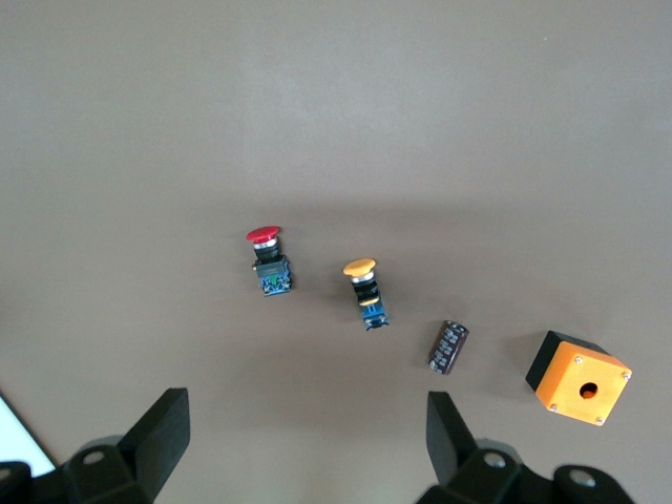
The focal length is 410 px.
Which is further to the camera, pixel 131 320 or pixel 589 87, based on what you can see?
pixel 131 320

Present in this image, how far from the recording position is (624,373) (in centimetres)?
45.7

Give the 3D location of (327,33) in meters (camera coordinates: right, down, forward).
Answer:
(-0.012, -0.237, 0.434)

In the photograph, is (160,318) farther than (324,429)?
No

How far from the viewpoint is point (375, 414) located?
1.814 ft

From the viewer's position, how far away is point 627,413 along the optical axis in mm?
540

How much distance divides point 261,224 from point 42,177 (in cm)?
27.0

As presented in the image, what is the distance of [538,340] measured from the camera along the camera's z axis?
518 mm

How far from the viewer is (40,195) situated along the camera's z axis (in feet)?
1.608

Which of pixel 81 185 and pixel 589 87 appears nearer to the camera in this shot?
pixel 589 87

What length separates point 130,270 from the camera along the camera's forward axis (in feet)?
1.675

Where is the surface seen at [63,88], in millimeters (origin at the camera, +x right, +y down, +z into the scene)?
(-313, -188, 458)

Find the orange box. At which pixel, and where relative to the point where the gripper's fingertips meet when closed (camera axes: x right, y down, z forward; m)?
[580,376], offset (0.287, 0.081, 0.298)

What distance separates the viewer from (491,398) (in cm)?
54.1

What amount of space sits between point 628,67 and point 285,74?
372 millimetres

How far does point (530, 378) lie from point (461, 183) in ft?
0.885

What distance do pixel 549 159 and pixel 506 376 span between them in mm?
280

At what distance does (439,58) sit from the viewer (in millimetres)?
437
